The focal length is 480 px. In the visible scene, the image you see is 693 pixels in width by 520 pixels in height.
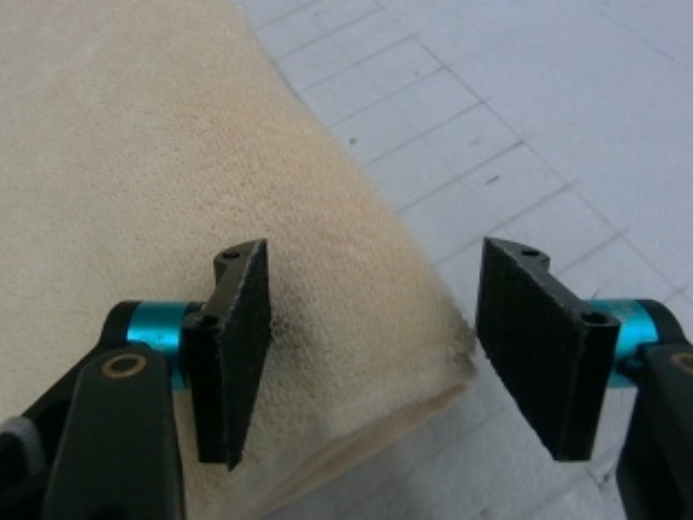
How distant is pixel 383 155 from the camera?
0.146 meters

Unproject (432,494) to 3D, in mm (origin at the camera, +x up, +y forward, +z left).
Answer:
(-51, 104, -18)

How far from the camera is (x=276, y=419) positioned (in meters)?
0.092

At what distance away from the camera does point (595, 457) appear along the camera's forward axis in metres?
0.106

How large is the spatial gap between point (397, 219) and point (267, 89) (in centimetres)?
7.9

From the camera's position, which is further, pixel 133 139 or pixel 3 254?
pixel 133 139

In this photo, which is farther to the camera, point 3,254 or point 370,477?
point 3,254

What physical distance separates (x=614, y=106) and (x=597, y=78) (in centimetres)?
1.2

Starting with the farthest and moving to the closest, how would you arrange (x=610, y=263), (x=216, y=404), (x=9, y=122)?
1. (x=9, y=122)
2. (x=610, y=263)
3. (x=216, y=404)

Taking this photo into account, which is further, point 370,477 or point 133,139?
point 133,139

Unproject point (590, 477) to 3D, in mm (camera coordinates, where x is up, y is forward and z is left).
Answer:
(-46, 104, -52)

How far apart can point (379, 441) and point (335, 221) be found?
5.8 centimetres

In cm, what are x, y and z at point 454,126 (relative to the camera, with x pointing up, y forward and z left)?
(4.1, 15.0, -3.3)

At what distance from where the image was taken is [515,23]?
0.552 feet

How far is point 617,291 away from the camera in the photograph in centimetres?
12.3

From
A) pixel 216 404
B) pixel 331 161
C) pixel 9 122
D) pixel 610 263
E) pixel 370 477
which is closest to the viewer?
pixel 216 404

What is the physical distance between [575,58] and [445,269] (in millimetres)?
97

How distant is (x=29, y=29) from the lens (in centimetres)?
19.0

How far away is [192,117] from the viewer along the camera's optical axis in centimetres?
16.4

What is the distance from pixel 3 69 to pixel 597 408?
0.226 m

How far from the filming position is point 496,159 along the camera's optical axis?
14.3cm

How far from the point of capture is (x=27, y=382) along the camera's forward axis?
0.112 meters

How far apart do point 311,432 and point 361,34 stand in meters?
0.140
